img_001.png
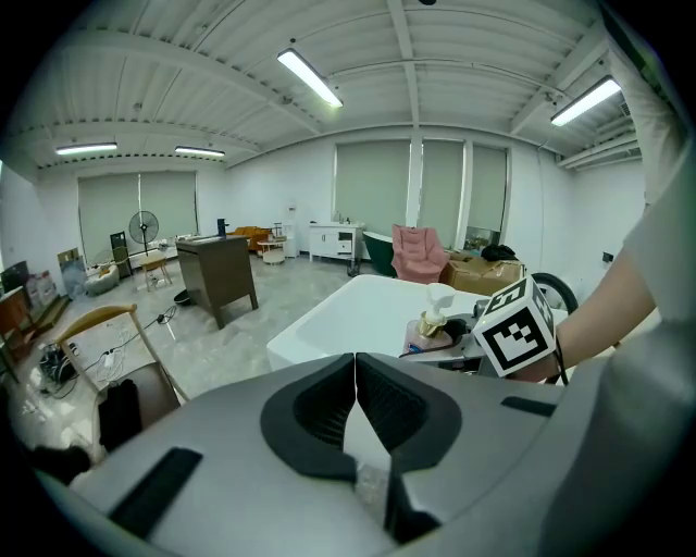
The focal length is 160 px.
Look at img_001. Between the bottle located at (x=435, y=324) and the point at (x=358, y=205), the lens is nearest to the bottle located at (x=435, y=324).
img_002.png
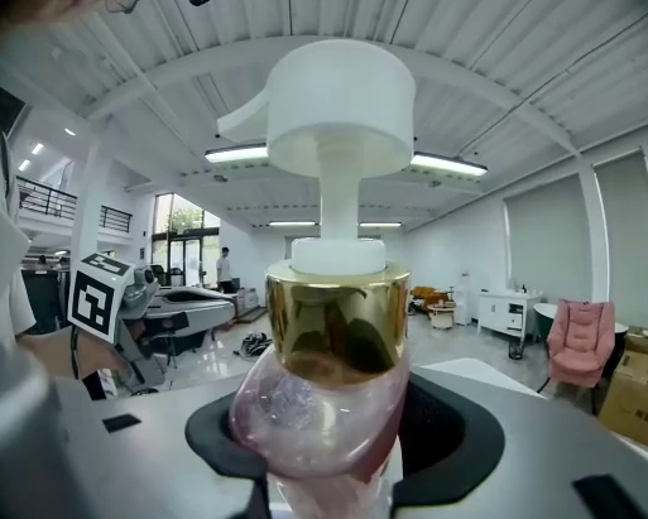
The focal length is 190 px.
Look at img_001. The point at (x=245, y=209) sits 413 centimeters from the camera.
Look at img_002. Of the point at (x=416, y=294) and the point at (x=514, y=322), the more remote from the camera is the point at (x=416, y=294).
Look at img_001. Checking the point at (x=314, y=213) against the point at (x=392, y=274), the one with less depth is the point at (x=392, y=274).
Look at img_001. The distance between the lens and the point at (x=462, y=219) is 255 centimeters.
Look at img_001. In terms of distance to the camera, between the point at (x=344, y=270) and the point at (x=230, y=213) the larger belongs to the point at (x=230, y=213).
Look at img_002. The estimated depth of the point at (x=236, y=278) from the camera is 599 centimeters.
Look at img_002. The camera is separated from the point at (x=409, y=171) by 281 centimeters.
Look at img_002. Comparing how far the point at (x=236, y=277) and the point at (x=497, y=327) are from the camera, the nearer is the point at (x=497, y=327).
